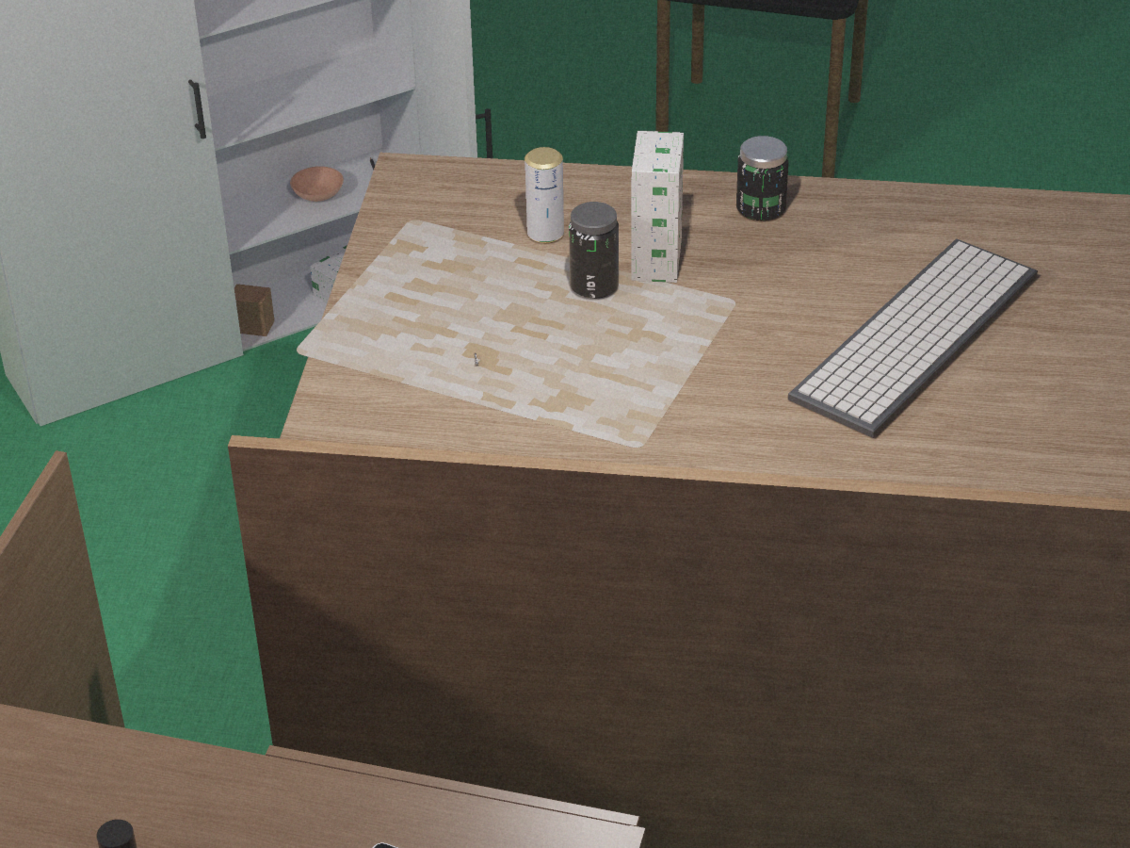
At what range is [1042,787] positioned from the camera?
283.1 cm

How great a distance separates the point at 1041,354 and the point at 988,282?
152mm

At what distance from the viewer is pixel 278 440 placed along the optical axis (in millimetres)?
2638

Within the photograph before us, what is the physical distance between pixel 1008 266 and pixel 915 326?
197mm

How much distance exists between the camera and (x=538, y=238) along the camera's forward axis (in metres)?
3.16

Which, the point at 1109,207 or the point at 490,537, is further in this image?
the point at 1109,207

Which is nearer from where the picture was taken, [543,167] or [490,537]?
[490,537]

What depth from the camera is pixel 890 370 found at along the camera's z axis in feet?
9.54

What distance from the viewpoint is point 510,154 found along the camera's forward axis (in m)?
5.06

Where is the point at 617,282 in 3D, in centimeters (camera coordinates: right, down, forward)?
(7.3, -19.7, 306.5)

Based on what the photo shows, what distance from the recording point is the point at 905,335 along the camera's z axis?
296.0 cm

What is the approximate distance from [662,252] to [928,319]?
37.5 cm

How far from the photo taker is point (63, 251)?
13.580ft

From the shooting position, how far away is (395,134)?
4551mm

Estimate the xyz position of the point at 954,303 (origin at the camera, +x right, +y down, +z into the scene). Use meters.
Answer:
(0.532, -0.164, 3.017)

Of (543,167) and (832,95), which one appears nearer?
(543,167)

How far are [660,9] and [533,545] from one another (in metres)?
2.33
